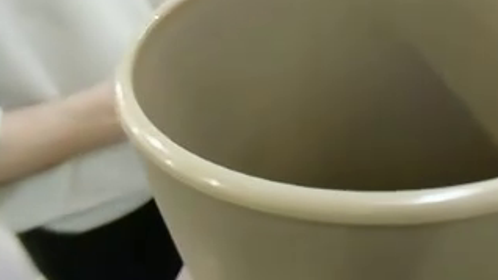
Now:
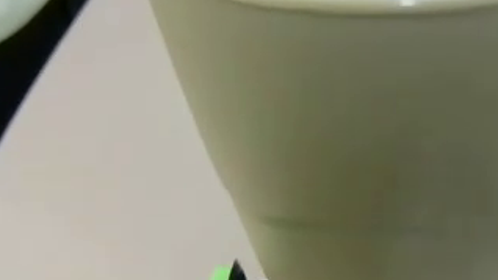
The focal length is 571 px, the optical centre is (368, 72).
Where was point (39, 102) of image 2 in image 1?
out of view
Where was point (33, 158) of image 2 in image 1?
out of view
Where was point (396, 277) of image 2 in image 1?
out of view
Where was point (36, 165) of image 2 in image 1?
out of view
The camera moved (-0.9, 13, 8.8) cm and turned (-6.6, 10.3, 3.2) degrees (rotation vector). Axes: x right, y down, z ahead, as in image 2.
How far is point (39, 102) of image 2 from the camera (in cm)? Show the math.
In image 1: out of view, so can't triangulate
Depth by eye ≈ 28.8 cm
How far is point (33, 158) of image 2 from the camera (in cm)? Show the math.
In image 1: out of view, so can't triangulate
Depth by eye ≈ 25.1 cm
